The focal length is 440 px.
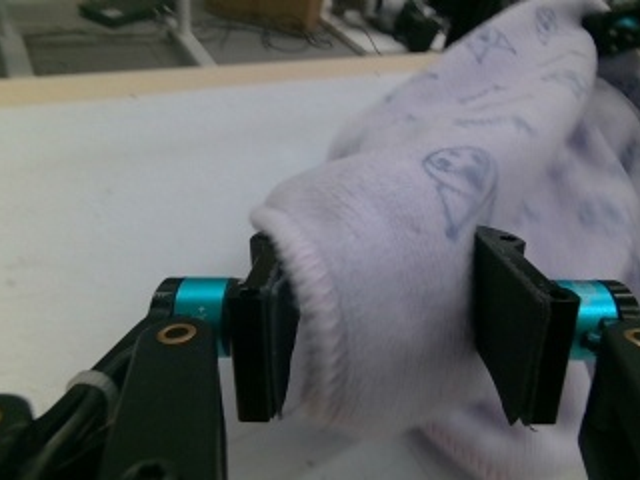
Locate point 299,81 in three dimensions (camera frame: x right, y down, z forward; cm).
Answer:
(-1.6, -12.5, 34.2)

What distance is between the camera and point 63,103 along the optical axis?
267 millimetres

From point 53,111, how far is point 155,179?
0.087 meters

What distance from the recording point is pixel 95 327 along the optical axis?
166 millimetres

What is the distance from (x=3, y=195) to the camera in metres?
0.206

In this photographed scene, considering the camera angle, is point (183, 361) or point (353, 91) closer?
point (183, 361)

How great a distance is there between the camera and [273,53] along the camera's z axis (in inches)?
75.85

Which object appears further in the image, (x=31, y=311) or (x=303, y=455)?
(x=31, y=311)

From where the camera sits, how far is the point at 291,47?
2.010 m

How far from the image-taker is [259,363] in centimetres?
7.6

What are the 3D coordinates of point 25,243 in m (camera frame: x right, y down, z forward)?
(-0.125, 0.001, 0.189)

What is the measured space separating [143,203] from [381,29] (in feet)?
7.722

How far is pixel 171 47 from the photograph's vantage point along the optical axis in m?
1.818

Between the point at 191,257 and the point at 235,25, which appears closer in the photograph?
the point at 191,257

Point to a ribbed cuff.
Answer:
(387, 249)

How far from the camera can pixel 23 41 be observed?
1.647 meters

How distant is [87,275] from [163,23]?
6.675 ft
